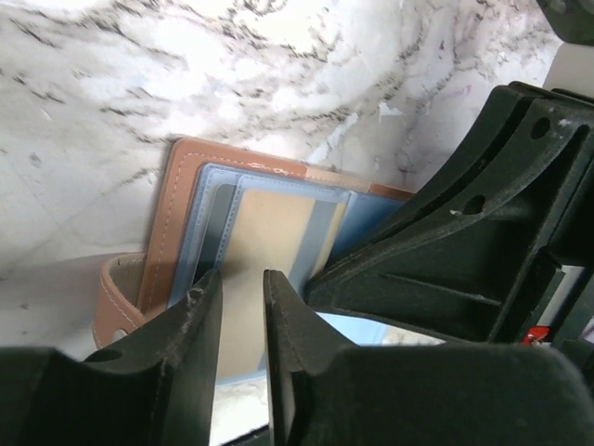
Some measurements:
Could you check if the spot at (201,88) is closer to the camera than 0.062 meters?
No

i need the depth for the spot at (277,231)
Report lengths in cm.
Approximately 16.6 centimeters

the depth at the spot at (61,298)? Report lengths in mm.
Approximately 123 millimeters

